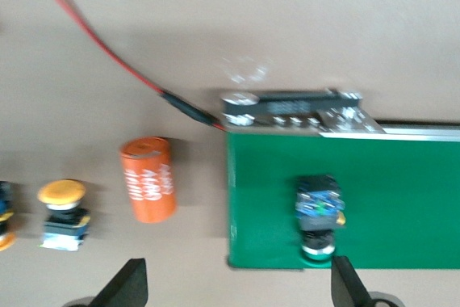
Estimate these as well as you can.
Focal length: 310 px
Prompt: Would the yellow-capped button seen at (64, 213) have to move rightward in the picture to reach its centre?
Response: yes

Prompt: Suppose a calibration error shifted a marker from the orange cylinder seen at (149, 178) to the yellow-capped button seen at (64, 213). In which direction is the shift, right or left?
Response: left

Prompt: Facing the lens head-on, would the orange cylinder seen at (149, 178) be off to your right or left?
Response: right

